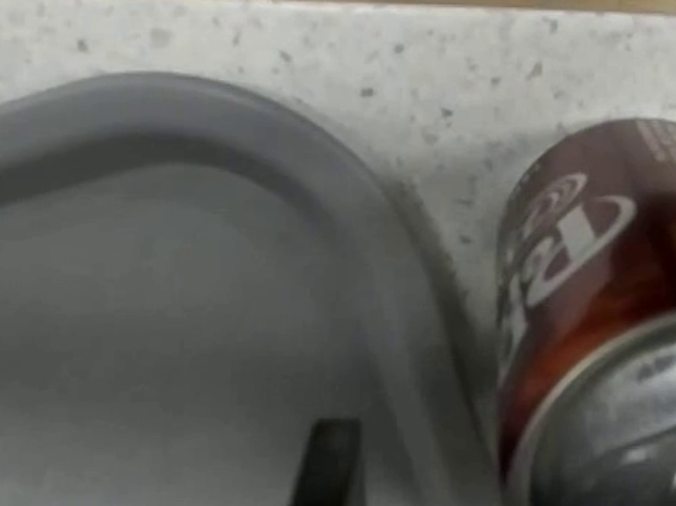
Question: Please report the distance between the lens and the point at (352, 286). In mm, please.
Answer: 231

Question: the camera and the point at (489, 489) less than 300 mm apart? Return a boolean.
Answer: true

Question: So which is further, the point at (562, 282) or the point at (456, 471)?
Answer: point at (456, 471)

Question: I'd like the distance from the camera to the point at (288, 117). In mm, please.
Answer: 209

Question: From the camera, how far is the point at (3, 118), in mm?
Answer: 219

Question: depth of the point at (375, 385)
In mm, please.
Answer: 240

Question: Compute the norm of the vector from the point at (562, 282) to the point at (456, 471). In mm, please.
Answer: 94

